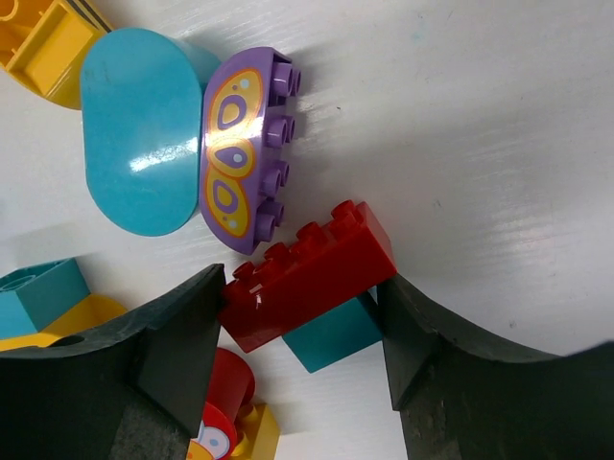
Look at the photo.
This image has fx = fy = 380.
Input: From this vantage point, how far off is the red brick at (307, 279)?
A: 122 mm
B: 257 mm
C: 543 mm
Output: A
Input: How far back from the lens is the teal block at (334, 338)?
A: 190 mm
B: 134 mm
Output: B
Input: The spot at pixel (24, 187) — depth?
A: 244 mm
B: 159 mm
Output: B
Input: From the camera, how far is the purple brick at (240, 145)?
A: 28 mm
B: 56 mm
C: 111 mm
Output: C
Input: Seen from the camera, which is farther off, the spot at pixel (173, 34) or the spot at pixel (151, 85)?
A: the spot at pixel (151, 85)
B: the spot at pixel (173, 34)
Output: B
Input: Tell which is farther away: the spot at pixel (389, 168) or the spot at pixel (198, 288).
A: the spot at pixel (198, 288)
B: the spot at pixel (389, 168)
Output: B
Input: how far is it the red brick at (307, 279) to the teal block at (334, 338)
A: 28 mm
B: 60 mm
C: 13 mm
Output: A
